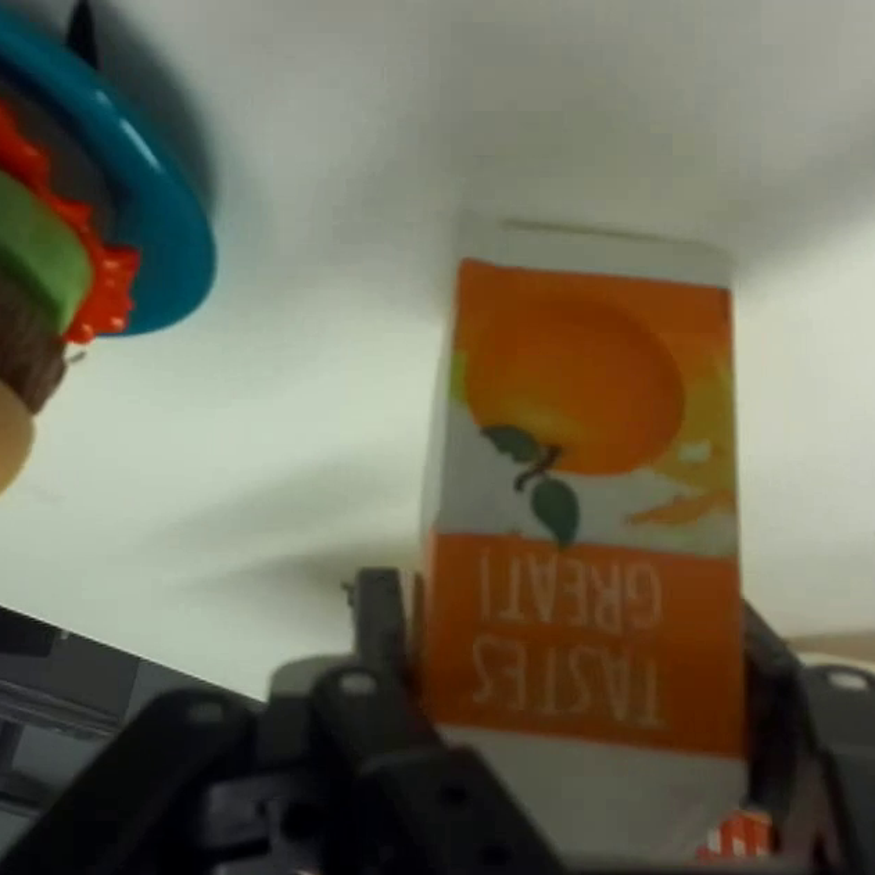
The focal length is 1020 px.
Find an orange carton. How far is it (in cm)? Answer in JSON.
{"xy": [583, 566], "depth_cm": 14.1}
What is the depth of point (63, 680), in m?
2.100
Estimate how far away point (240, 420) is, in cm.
25.6
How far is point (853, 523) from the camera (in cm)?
22.5
